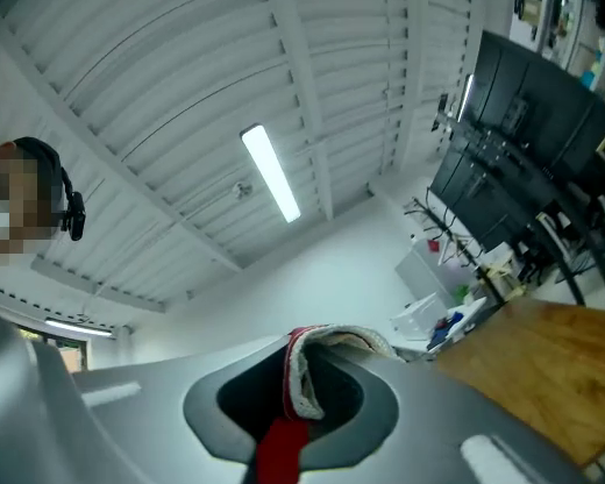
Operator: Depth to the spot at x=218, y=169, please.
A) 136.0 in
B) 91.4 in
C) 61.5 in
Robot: C
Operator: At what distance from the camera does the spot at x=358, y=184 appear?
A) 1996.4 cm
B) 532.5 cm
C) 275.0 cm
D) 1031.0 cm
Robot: C
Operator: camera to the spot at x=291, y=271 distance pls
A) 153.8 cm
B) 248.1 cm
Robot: B
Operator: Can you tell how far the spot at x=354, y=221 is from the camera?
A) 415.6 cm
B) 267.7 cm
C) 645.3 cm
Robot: B
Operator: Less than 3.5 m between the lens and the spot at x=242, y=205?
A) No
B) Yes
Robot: B
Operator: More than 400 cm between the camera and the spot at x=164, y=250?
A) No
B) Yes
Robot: A
